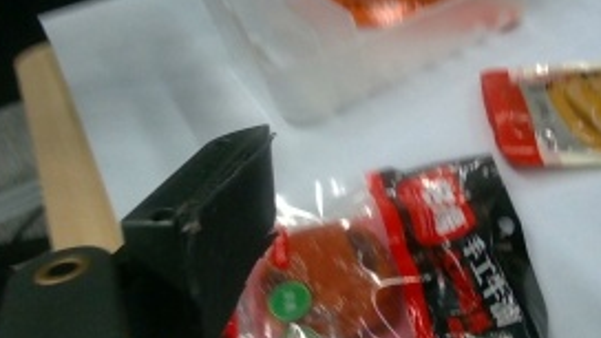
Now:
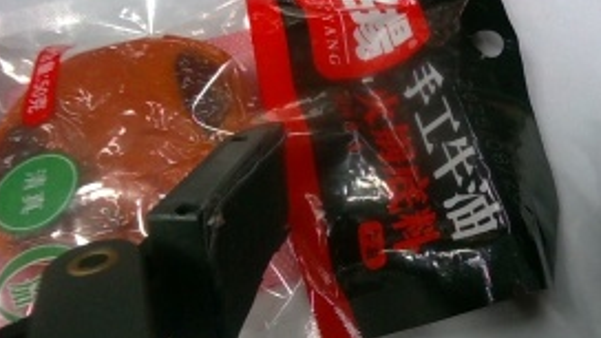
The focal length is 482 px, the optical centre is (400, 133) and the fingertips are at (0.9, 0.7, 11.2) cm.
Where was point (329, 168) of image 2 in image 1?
[429, 291]
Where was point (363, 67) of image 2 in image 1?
[440, 237]
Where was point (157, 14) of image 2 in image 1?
[325, 207]
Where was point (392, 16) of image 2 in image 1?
[453, 209]
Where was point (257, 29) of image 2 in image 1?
[383, 216]
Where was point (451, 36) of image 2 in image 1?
[486, 221]
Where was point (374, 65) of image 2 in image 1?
[446, 236]
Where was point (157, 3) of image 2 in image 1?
[324, 200]
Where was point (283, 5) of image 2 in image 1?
[395, 202]
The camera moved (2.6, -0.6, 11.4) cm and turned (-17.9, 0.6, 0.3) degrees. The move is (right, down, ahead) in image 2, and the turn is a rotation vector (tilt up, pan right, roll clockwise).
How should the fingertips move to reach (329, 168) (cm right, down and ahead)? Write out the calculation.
Match in image 1: (429, 291)
Lens distortion: small
With the camera's turn undone = (429, 291) rotated by (17.9, -0.6, -0.3) degrees = (423, 135)
Disparity in x = 423 - 329 = 94 px
Pixels from centre = 423 - 400 = 23 px
Depth = (focal length * move right - pixels from centre * move ahead) / disparity = (482 * 2.6 - 23 * 11.4) / 94 = (1253.2 - 262.2) / 94 = 991 / 94 = 10.5 cm
Right of the camera = (x - centre x) * depth / focal length = (329 - 400) * 10.5 / 482 = -1.5 cm
Down from the camera = (y - centre y) * depth / focal length = (168 - 133) * 10.5 / 482 = 0.8 cm
From the fingertips = (right, down, depth) - fingertips = (-1.5, 0.8, 10.5) - (0.9, 0.7, 11.2) = (-2.4, 0.1, -0.7) cm
Would closing now pinch that exact spot? maybe
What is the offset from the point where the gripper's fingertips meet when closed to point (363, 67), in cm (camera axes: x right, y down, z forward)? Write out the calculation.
Match in image 1: (440, 237)
Lens distortion: small
With the camera's turn undone = (440, 237) rotated by (17.9, -0.6, -0.3) degrees = (434, 84)
Disparity in x = 434 - 363 = 71 px
Pixels from centre = 434 - 400 = 34 px
Depth = (focal length * move right - pixels from centre * move ahead) / disparity = (482 * 2.6 - 34 * 11.4) / 71 = (1253.2 - 387.6) / 71 = 865.6 / 71 = 12.2 cm
Right of the camera = (x - centre x) * depth / focal length = (363 - 400) * 12.2 / 482 = -0.9 cm
Down from the camera = (y - centre y) * depth / focal length = (67 - 133) * 12.2 / 482 = -1.7 cm
From the fingertips = (right, down, depth) - fingertips = (-0.9, -1.7, 12.2) - (0.9, 0.7, 11.2) = (-1.8, -2.4, 1.0) cm
Would closing now pinch that exact spot? no
